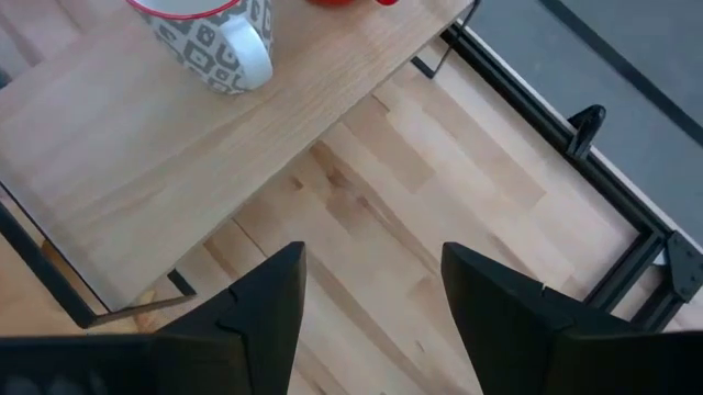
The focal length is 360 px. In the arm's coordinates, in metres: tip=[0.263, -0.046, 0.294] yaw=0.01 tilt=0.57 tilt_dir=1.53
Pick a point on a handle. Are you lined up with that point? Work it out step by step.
Handle: pixel (243, 38)
Spot straight below the gripper: (351, 271)
Gap right in the image ≈ -0.069 m
Gap up in the image ≈ 0.124 m
Image right, in the arm's axes = (cos(yaw), sin(yaw)) = (cos(0.01), sin(0.01)) = (1.000, 0.010)
Image up, in the arm's axes = (-sin(yaw), cos(yaw)) = (-0.010, 1.000)
Move = gap right × image right + gap up × image up = -0.069 × (1.000, 0.010) + 0.124 × (-0.010, 1.000) = (-0.070, 0.123) m
Target = tip + move = (0.263, -0.046) + (-0.070, 0.123) = (0.193, 0.077) m
Length of the move = √((-0.070)² + 0.123²) = 0.142 m
Lined up (within 0.02 m)? 0.142 ≥ 0.02, so no
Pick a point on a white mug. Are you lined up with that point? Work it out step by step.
White mug: pixel (213, 32)
Spot straight below the gripper: (351, 271)
Gap right in the image ≈ -0.087 m
Gap up in the image ≈ 0.130 m
Image right, in the arm's axes = (cos(yaw), sin(yaw)) = (cos(0.01), sin(0.01)) = (1.000, 0.010)
Image up, in the arm's axes = (-sin(yaw), cos(yaw)) = (-0.010, 1.000)
Move = gap right × image right + gap up × image up = -0.087 × (1.000, 0.010) + 0.130 × (-0.010, 1.000) = (-0.088, 0.129) m
Target = tip + move = (0.263, -0.046) + (-0.088, 0.129) = (0.175, 0.083) m
Length of the move = √((-0.088)² + 0.129²) = 0.156 m
Lined up (within 0.02 m)? 0.156 ≥ 0.02, so no
